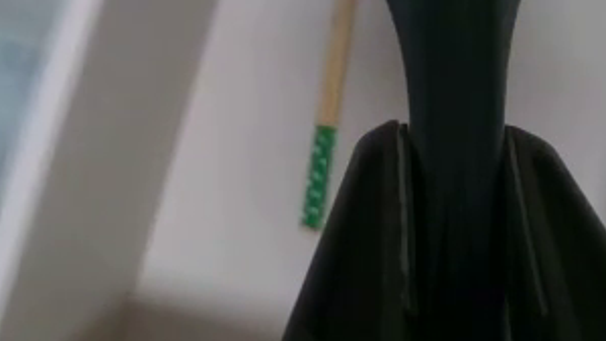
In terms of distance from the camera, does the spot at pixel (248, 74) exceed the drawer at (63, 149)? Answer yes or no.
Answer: yes
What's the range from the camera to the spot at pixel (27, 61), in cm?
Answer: Around 100.7 centimeters.
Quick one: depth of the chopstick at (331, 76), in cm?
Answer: Approximately 47.3 centimeters.
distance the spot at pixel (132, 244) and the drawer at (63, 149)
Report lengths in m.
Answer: About 0.114 meters.
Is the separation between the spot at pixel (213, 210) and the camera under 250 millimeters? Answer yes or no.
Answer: no
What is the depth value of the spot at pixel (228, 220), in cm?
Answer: 48.0 centimeters from the camera.
